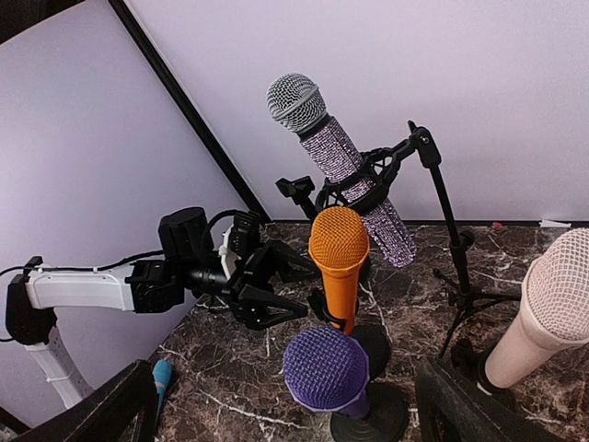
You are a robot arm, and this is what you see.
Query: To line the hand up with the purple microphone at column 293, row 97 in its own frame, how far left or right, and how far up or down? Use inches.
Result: Right: 0.2 inches / up: 2.9 inches
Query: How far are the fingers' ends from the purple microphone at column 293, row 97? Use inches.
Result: 8.8 inches
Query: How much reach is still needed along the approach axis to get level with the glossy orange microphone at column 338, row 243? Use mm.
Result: 143 millimetres
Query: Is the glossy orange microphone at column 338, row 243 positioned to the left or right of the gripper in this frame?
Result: Right
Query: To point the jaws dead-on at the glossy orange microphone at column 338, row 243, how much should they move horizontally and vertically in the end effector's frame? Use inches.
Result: Right: 1.5 inches / down: 1.1 inches
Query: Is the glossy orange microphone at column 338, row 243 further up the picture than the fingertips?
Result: Yes
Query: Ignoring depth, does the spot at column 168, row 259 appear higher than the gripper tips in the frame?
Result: Yes
